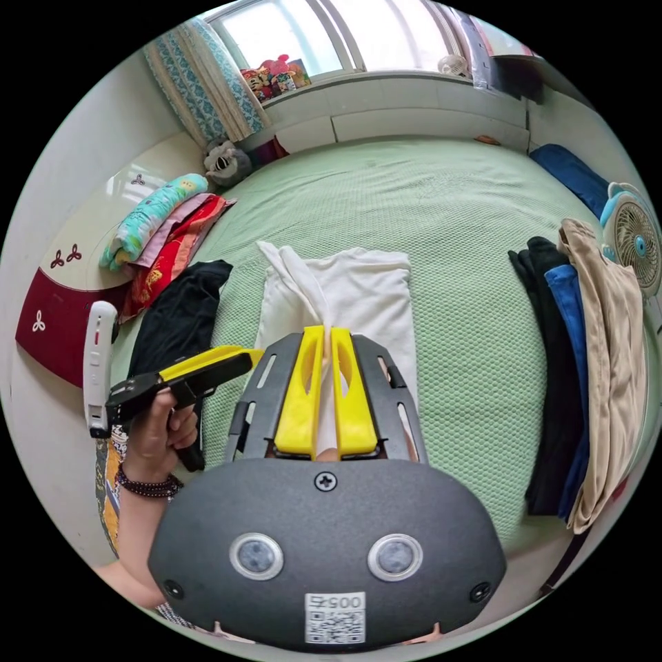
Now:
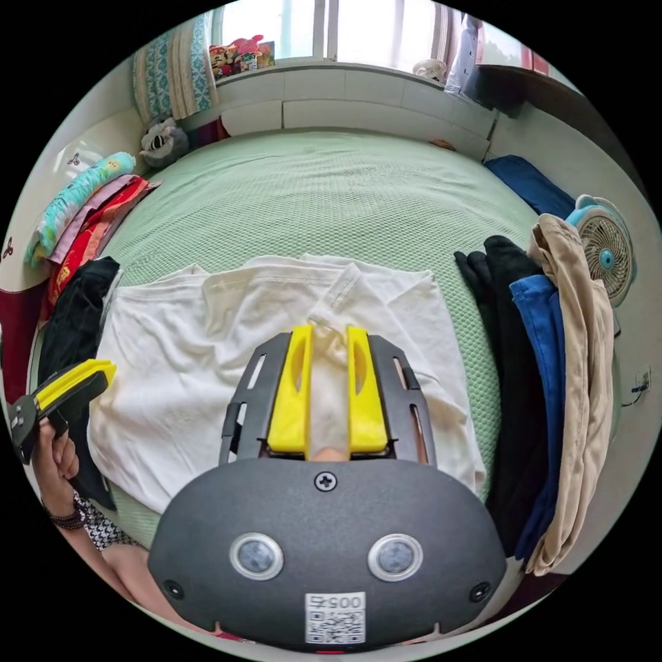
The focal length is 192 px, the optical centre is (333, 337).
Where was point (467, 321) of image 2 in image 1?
[520, 305]
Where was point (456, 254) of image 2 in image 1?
[509, 252]
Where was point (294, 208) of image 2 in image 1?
[378, 222]
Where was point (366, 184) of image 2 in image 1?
[431, 196]
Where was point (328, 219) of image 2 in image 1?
[407, 230]
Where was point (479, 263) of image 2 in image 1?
[526, 259]
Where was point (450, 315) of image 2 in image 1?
[506, 301]
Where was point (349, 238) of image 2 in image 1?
[426, 245]
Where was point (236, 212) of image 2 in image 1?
[330, 226]
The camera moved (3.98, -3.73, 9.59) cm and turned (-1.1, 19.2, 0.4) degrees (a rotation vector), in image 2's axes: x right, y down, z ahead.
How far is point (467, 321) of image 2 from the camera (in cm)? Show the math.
Same point in image 1: (520, 305)
Lens distortion: too large to triangulate
Depth by eye: about 21.7 cm
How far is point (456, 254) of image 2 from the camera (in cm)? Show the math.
Same point in image 1: (509, 252)
Lens distortion: too large to triangulate
Depth by eye: about 25.2 cm
